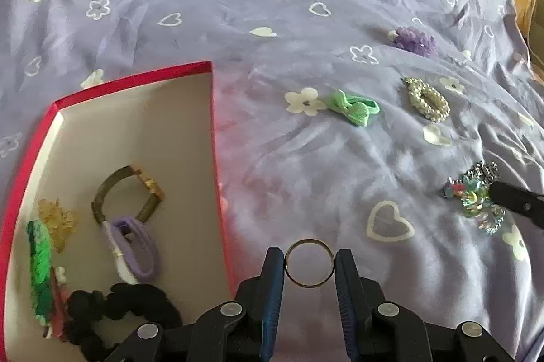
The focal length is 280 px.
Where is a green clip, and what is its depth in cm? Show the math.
Location: (357, 108)
Opposite edges: (333, 92), (369, 116)
Size in the image = √((369 − 333)² + (116 − 92)²) = 43 px
Physical size ≈ 4.3 cm
Depth = focal length × physical size / size in the image = 280 × 4.3 / 43 = 28.0 cm
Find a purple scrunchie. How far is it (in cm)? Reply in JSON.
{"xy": [410, 39], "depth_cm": 39.0}
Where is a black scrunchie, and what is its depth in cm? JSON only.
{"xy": [144, 300], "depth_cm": 13.5}
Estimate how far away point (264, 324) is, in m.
0.075
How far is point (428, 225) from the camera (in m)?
0.213
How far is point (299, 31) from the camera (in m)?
0.361
